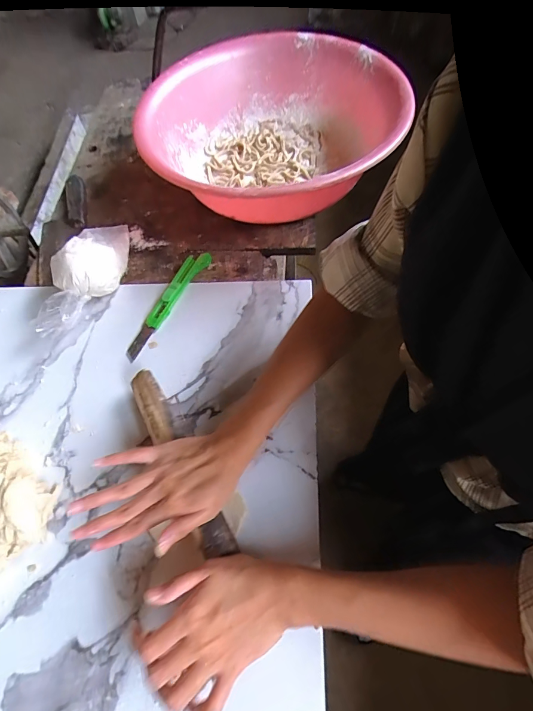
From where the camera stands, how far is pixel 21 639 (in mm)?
354

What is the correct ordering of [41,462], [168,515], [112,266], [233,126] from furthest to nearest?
1. [233,126]
2. [112,266]
3. [41,462]
4. [168,515]

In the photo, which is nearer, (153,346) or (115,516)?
(115,516)

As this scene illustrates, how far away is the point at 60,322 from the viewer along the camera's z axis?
1.620 ft

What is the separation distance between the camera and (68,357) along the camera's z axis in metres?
0.49

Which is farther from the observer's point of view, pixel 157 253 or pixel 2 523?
pixel 157 253

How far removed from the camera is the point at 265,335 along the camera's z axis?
484 millimetres

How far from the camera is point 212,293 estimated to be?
522 millimetres

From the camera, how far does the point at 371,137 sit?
0.59 m

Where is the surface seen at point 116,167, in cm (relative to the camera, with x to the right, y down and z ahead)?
(-28.5, -35.8, 68.2)

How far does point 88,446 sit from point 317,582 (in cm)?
30.1

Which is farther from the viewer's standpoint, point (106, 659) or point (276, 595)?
point (106, 659)

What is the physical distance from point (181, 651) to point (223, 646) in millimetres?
33

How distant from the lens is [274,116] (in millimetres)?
709

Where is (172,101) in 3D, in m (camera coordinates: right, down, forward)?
(-0.167, -0.452, 0.636)

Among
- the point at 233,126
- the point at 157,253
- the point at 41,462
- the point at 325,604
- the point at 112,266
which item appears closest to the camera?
the point at 325,604

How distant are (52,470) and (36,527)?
0.07 meters

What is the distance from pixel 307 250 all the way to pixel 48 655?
579 mm

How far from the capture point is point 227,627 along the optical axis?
0.29m

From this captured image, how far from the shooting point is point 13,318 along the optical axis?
1.706ft

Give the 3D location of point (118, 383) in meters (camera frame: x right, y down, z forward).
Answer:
(-0.196, 0.037, 0.473)

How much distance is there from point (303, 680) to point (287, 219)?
1.847 feet

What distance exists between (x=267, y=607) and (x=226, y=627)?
0.04 meters
